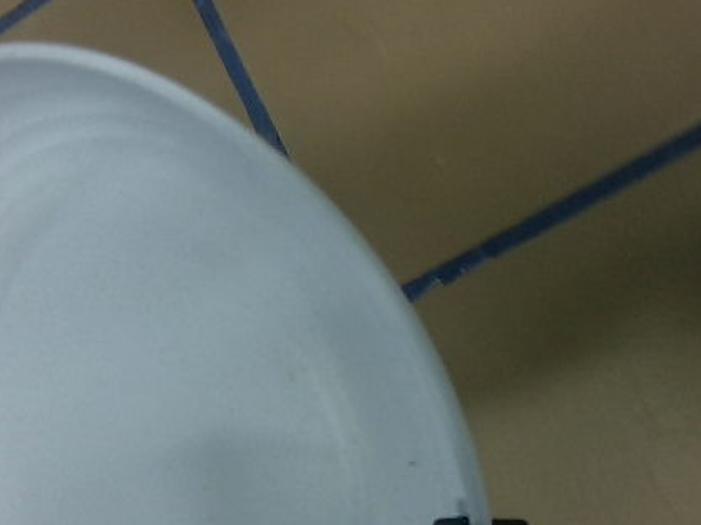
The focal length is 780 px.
Q: Determine whether point (285, 375) or point (2, 402) is closer to the camera.
A: Point (285, 375).
Q: Quick one: point (173, 472) nearer the lens than point (547, 365)? Return a boolean.
A: True
Q: What's the camera-distance offset of point (383, 131) beyond point (393, 443)?
A: 0.219 meters.
Q: I want to know how far point (2, 402) is from point (285, 375).
A: 0.091 meters.
Q: How far away from the viewer does point (84, 4) sit?
A: 0.448 meters.
Q: Distance, point (393, 443) to point (84, 4)?
A: 0.366 meters.
